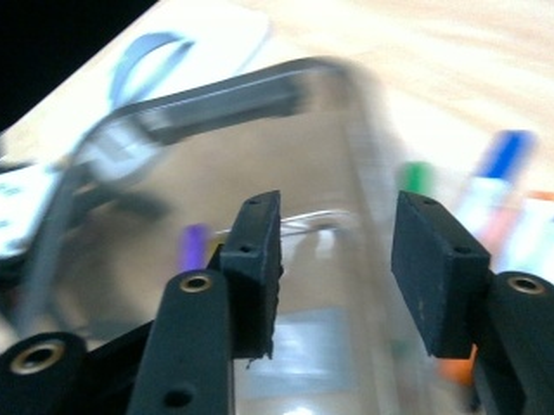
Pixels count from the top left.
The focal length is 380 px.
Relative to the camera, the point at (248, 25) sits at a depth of 41.8 centimetres.
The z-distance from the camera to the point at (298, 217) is 29.3 centimetres.
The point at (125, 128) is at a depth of 21.8 centimetres.
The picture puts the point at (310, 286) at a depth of 26.6 centimetres.
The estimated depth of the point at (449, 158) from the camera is 27.5 centimetres.
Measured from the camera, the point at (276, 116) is 21.1 centimetres away.
